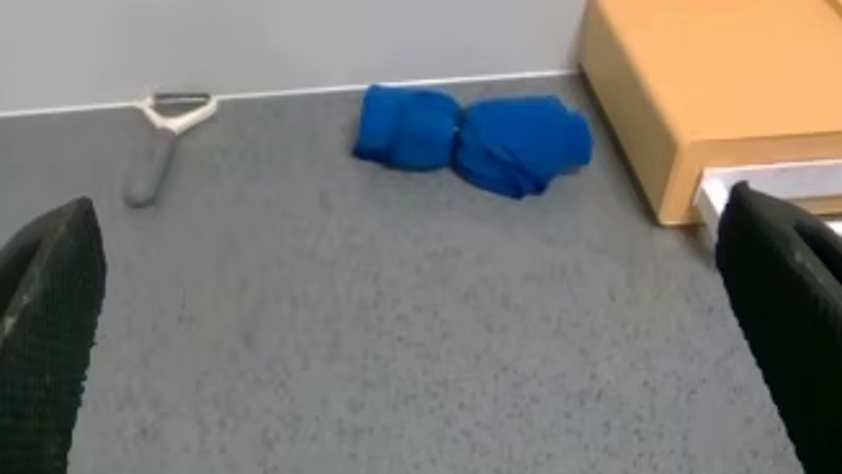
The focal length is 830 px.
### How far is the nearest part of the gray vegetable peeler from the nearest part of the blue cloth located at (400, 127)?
5.2 inches

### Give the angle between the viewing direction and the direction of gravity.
46 degrees

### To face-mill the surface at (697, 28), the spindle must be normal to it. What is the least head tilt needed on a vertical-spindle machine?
1 degree

